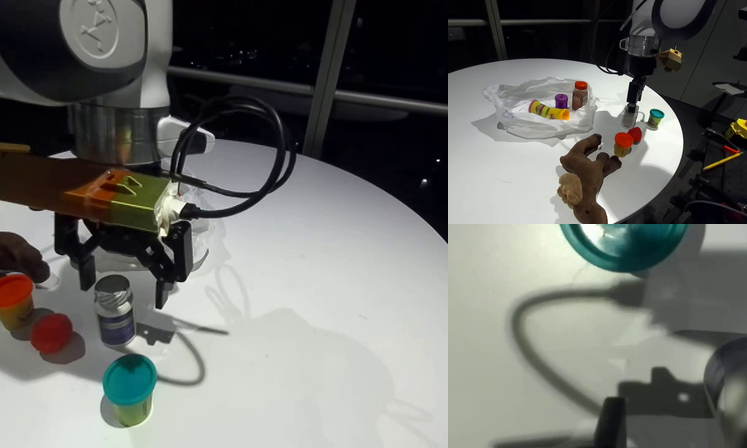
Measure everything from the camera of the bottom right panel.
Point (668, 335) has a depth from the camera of 227 mm.
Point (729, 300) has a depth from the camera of 220 mm.
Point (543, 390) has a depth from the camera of 241 mm.
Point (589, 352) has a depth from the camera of 235 mm.
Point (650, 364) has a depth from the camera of 231 mm.
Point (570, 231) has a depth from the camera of 170 mm.
